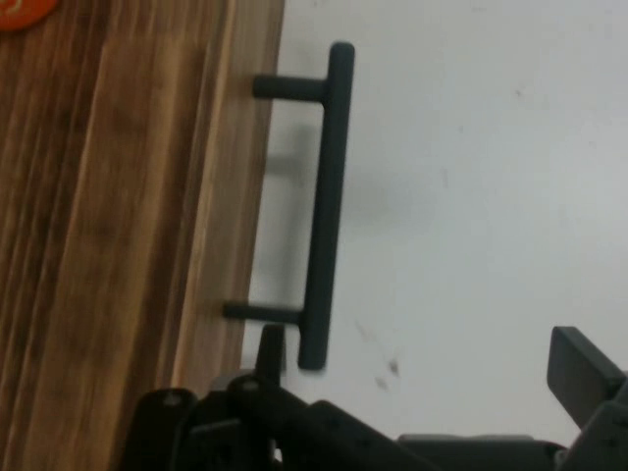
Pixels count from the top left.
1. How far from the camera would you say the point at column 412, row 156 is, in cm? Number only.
39.1
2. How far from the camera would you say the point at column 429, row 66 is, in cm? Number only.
40.3
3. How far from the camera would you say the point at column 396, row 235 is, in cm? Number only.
38.1
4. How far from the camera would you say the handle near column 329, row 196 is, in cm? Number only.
31.2
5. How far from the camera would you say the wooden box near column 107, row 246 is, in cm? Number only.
25.5
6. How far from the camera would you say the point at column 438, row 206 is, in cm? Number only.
38.2
